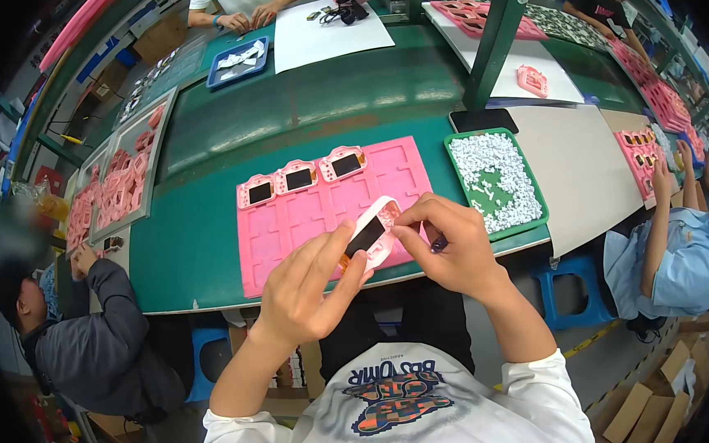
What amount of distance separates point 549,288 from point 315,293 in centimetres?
119.0

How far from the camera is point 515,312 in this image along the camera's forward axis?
0.244 m

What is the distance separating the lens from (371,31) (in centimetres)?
62.6

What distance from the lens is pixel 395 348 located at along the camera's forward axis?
0.486 m

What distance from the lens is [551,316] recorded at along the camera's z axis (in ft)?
2.838

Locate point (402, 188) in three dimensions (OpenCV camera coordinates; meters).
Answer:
(0.085, -0.058, 0.441)

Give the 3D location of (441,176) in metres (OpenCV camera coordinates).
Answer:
(0.159, -0.084, 0.443)

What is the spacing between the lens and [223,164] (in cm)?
52.5

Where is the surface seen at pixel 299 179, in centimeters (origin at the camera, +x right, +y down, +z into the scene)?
(-10.5, -8.0, 46.7)

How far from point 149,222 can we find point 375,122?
630mm

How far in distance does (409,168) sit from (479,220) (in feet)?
0.828

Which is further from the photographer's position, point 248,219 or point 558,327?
point 558,327

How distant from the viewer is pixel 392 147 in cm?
47.0

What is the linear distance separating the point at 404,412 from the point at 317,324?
18.6cm

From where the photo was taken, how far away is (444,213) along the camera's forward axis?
216 millimetres

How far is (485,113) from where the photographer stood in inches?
18.77

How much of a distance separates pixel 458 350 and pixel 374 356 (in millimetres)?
201

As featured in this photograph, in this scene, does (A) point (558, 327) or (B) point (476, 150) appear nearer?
(B) point (476, 150)

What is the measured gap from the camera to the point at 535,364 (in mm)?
251

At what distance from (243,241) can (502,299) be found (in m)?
0.434
